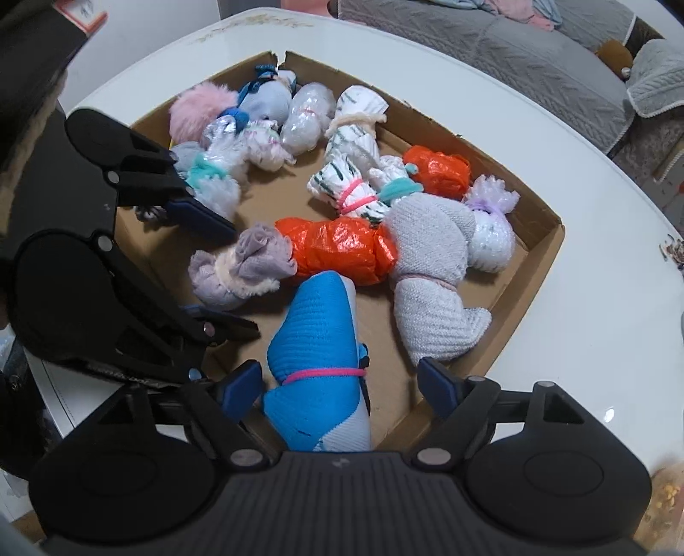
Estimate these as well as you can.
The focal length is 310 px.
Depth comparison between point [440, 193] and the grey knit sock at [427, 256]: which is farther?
point [440, 193]
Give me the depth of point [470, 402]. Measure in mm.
roughly 78 mm
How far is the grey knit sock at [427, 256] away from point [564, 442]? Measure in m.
roughly 0.112 m
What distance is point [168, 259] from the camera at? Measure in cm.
roughly 18.6 cm
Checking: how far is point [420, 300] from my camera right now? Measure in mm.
roughly 151 mm
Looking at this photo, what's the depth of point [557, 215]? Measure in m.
roughly 0.172 m
